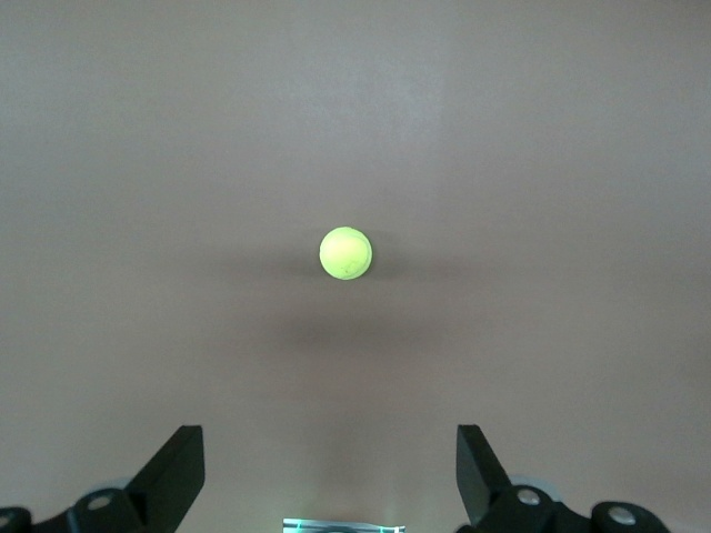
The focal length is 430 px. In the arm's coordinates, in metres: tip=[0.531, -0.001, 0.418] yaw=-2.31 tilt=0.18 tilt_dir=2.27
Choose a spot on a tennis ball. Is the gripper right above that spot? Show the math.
Tennis ball: at (347, 252)
Going straight down, the gripper lands at: (357, 241)
Error right in the picture ≈ -0.013 m
Error up in the picture ≈ -0.012 m
Picture right, in the arm's axes = (cos(yaw), sin(yaw)) = (cos(-2.31), sin(-2.31)) = (-0.674, -0.739)
Picture up, in the arm's axes = (-sin(yaw), cos(yaw)) = (0.739, -0.674)
Move = error right × picture right + error up × picture up = -0.013 × (-0.674, -0.739) + (-0.012) × (0.739, -0.674) = (0.000, 0.018) m
Target = tip + move = (0.531, -0.001) + (0.000, 0.018) = (0.531, 0.017) m
Distance to move = √(0.000² + 0.018²) = 0.018 m
Lined up (within 0.02 m)? 0.018 < 0.02, so yes
